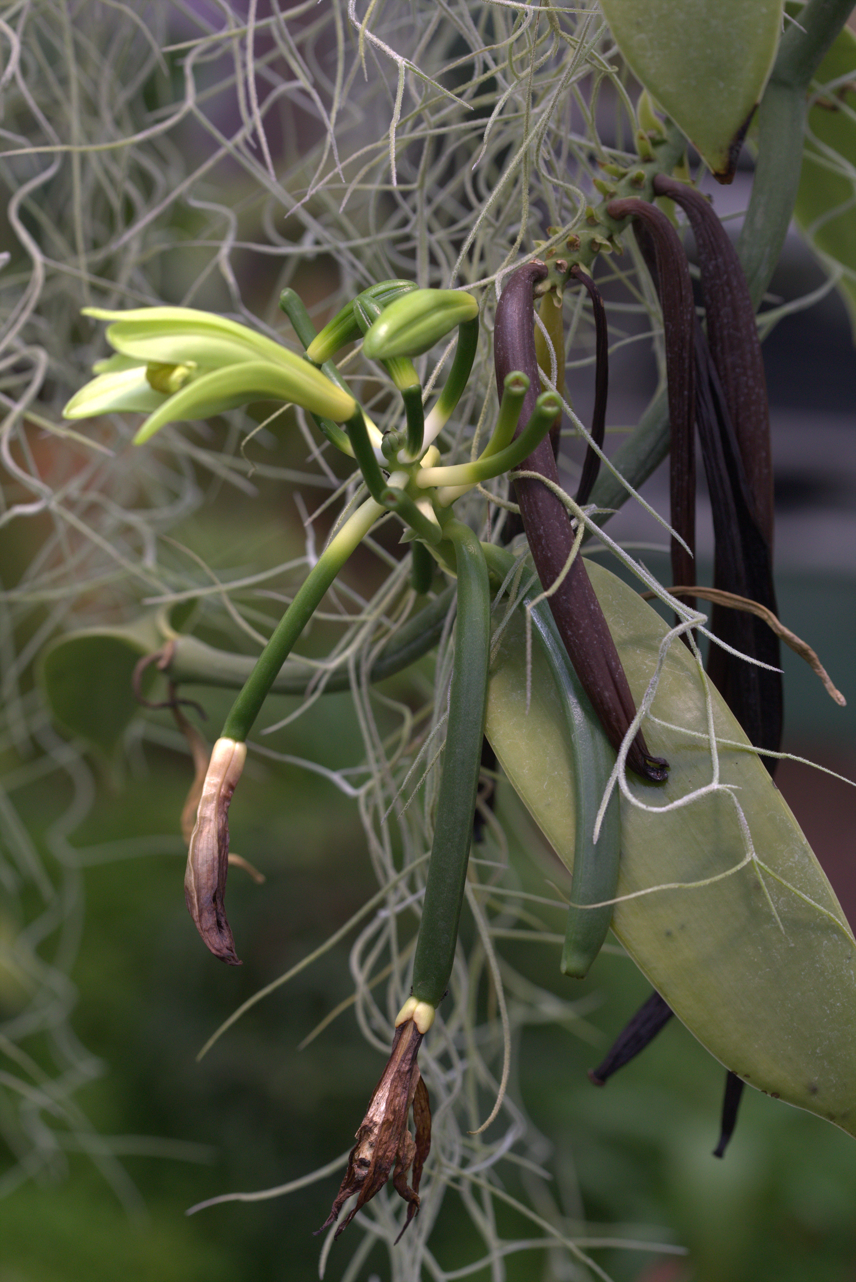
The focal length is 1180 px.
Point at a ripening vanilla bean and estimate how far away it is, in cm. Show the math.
Location: (746, 472)
Opposite edges: (695, 190), (772, 769)
Apparent size = √((772 - 695)² + (769 - 190)²) = 584 px
Real size ≈ 14.6 cm
Distance from the camera = focal length × real size / apparent size = 1180 × 14.6 / 584 = 29.5 cm
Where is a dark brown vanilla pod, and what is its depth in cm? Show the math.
Location: (559, 540)
Opposite edges: (509, 278), (640, 775)
Apparent size = √((640 - 509)² + (775 - 278)²) = 514 px
Real size ≈ 11.3 cm
Distance from the camera = focal length × real size / apparent size = 1180 × 11.3 / 514 = 25.9 cm
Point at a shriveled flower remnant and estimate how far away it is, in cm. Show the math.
Location: (391, 1126)
Opposite edges: (340, 1236), (424, 1003)
Apparent size = √((424 - 340)² + (1236 - 1003)²) = 248 px
Real size ≈ 5.0 cm
Distance from the camera = focal length × real size / apparent size = 1180 × 5.0 / 248 = 23.8 cm
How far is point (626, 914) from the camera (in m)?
0.254
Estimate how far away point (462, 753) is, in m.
0.251
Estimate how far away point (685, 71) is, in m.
0.254
